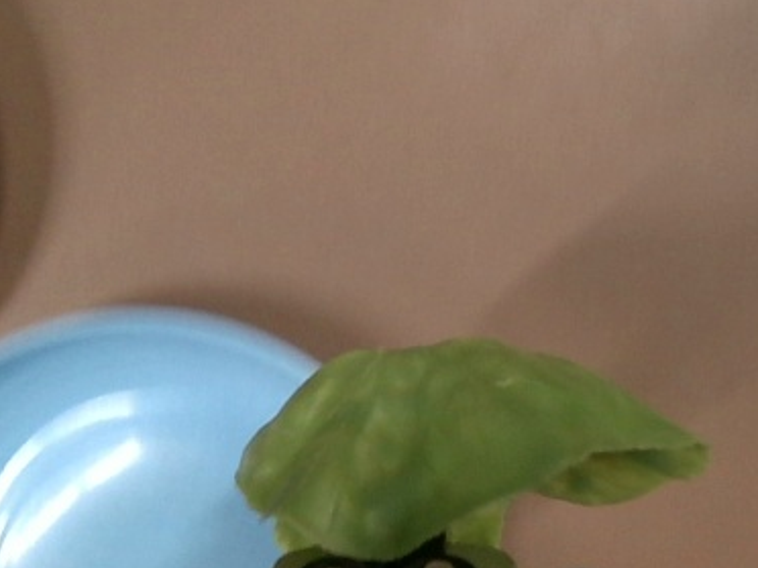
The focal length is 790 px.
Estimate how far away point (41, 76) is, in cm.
26.5
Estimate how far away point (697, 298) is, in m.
0.268
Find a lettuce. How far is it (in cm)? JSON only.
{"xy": [453, 444], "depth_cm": 14.5}
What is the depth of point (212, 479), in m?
0.254
